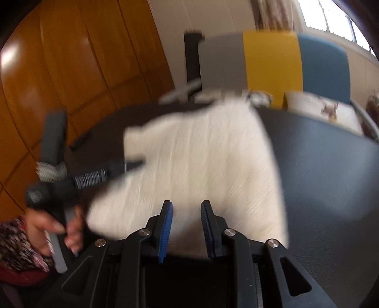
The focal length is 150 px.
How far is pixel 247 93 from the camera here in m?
0.737

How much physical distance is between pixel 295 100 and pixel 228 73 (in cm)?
50.9

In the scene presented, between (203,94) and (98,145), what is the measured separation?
70.3cm

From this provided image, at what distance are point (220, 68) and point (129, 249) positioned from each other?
1146 millimetres

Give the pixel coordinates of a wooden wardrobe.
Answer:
(71,71)

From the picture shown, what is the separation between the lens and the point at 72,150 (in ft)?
2.115

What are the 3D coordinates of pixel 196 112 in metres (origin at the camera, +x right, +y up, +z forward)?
(0.033, 0.184, 0.480)

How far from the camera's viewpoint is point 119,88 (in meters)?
1.044

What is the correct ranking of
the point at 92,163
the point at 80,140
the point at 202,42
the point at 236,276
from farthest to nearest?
1. the point at 202,42
2. the point at 80,140
3. the point at 92,163
4. the point at 236,276

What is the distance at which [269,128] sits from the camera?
0.317 metres

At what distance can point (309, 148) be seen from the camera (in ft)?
0.767

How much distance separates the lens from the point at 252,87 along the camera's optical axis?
811 millimetres

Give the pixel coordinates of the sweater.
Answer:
[201,161]

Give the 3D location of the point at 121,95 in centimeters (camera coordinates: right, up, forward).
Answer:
(-56.5, 62.4, 108.7)

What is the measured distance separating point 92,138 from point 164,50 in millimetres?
1336

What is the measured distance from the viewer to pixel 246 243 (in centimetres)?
6.5

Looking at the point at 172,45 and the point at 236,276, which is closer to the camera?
the point at 236,276

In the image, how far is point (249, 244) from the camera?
6.5 centimetres

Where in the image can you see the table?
[331, 177]

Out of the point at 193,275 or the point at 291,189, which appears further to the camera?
the point at 291,189
